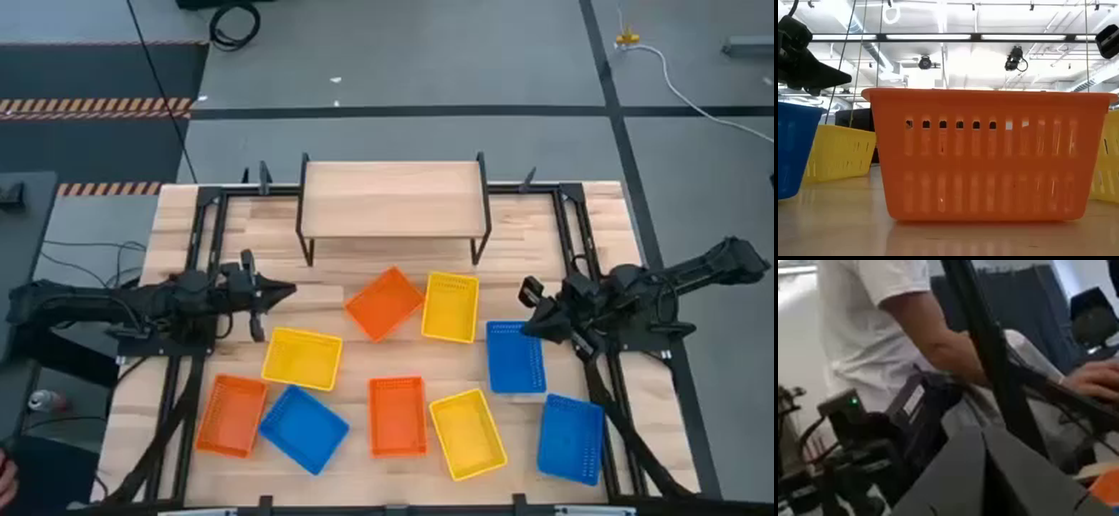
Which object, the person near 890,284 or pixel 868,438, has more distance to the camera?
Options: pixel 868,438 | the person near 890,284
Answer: the person near 890,284
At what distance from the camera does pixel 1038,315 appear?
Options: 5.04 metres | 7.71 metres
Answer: 5.04 metres
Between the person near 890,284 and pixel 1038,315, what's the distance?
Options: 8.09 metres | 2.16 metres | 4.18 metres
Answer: 4.18 metres
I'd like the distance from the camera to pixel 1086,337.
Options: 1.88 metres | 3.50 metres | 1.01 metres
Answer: 3.50 metres
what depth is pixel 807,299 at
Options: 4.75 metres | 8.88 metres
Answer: 4.75 metres
